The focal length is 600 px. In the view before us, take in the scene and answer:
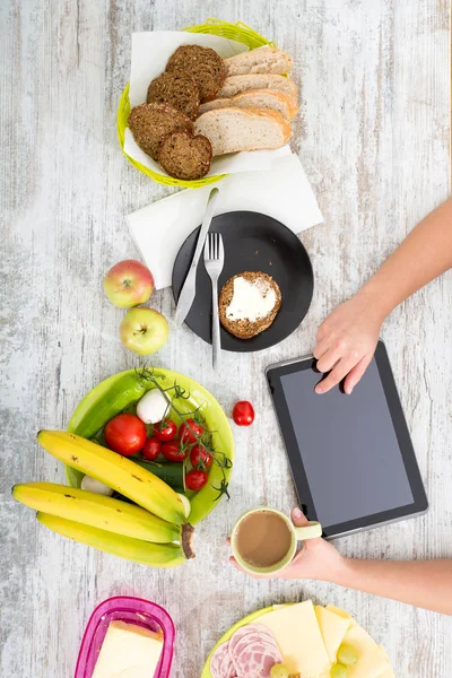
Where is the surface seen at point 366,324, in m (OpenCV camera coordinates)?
(0.25, -0.03, 1.08)

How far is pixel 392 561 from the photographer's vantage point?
43.4 inches

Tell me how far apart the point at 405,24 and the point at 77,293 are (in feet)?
2.62

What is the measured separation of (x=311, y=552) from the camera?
1.06m

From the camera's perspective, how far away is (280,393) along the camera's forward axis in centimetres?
110

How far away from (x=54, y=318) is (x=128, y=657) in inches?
24.1

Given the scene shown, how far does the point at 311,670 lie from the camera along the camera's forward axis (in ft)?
3.48

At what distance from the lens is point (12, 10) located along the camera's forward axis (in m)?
1.13

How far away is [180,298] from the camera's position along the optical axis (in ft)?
3.51

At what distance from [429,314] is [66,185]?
0.73 m

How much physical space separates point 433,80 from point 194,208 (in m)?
0.51

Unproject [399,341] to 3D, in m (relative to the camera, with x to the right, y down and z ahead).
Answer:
(0.33, 0.01, 1.14)

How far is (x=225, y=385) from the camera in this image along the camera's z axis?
113cm

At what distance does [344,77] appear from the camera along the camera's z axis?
3.75 feet

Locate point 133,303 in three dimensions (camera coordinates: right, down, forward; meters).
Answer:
(-0.17, -0.06, 1.08)

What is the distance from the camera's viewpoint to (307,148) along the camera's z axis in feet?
3.74

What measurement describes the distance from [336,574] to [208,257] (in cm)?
60

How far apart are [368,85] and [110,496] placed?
90 cm
